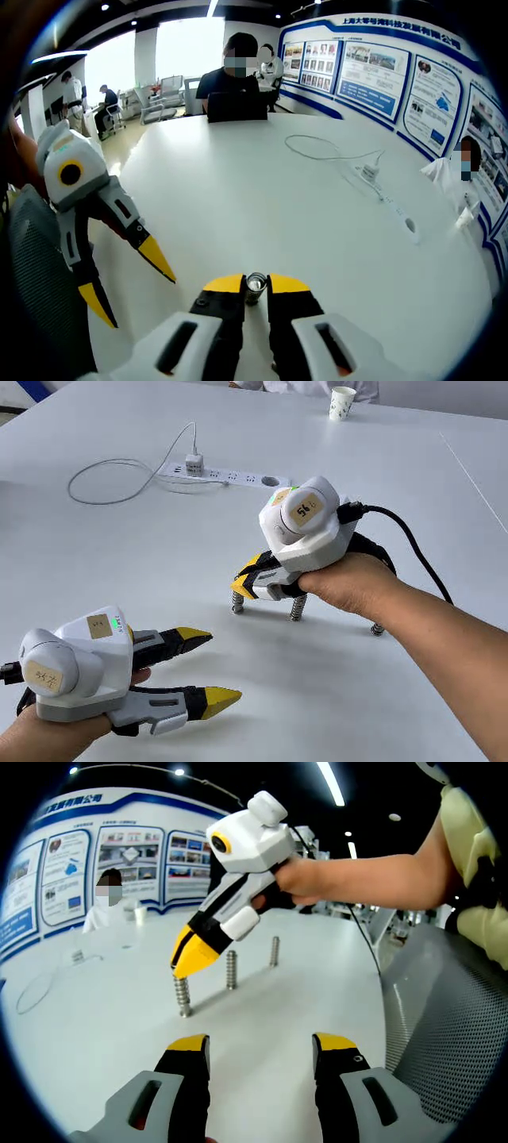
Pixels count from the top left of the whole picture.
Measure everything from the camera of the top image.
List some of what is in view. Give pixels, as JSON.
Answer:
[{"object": "spring", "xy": [256, 283]}]

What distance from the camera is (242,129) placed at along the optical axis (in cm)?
50.3

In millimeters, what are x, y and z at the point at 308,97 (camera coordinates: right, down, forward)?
(1042, -2005, 2862)

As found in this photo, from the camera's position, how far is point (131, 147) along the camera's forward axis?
1.991 metres

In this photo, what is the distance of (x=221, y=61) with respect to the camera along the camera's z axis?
3.094 metres

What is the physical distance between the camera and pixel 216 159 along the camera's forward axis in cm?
35.0

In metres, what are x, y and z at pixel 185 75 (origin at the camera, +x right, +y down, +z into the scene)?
(-1.763, -2.975, 3.042)

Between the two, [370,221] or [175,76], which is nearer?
[370,221]

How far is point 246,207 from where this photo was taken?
25.5 cm

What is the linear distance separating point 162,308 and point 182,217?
0.434ft

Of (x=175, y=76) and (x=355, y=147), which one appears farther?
(x=175, y=76)

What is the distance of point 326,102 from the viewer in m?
2.442

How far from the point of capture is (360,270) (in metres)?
0.183

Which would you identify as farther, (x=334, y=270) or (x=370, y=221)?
(x=370, y=221)

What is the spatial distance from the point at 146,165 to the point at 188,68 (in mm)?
4277

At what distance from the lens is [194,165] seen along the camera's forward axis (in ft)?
1.077

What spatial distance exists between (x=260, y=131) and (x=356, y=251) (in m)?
0.431

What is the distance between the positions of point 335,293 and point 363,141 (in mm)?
674
